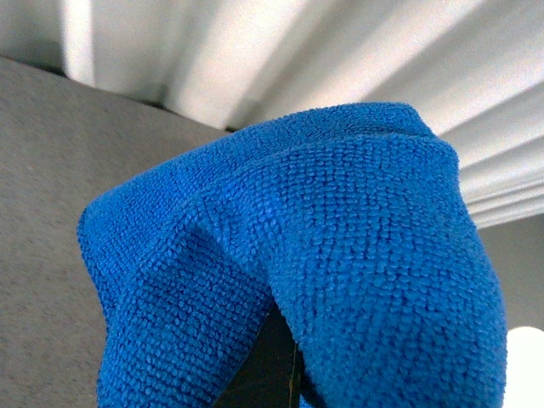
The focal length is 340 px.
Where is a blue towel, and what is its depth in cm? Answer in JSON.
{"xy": [341, 255], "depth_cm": 6.9}
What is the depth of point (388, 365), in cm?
6.1
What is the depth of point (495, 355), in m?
0.06
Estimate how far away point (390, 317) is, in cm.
6.3
